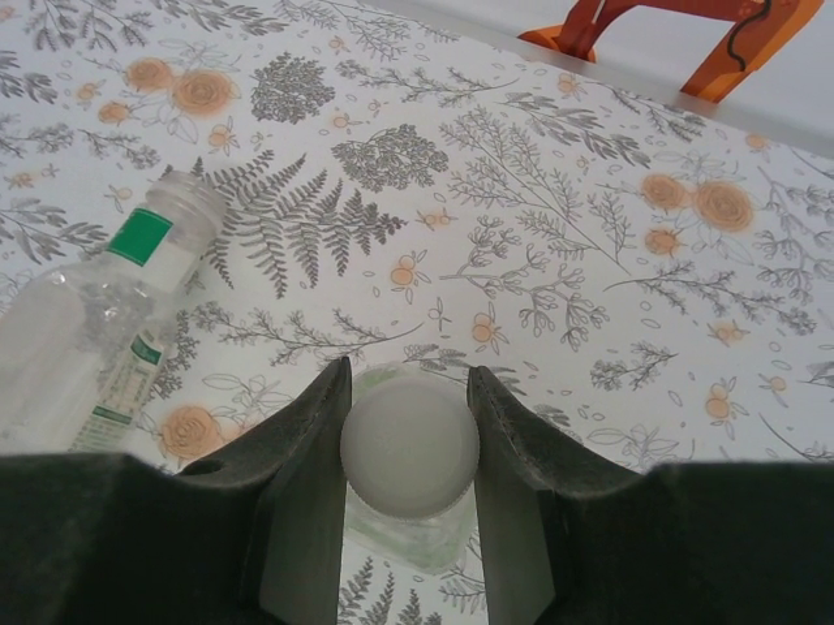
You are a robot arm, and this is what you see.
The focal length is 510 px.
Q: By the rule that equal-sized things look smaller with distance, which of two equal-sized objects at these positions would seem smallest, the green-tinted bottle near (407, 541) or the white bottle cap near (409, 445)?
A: the green-tinted bottle
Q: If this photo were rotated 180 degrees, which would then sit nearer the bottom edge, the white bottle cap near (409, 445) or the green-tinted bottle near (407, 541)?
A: the white bottle cap
